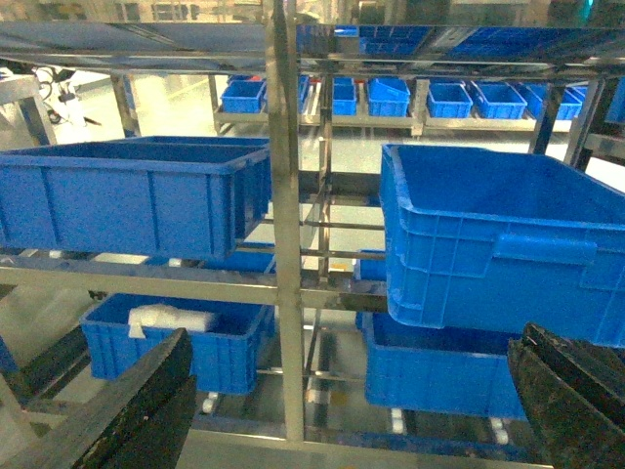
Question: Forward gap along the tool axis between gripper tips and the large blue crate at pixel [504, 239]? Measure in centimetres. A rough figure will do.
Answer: 30cm

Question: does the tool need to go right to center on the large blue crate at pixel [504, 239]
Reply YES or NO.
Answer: YES

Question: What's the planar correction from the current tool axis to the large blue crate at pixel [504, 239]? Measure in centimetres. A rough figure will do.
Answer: right: 20cm, down: 15cm

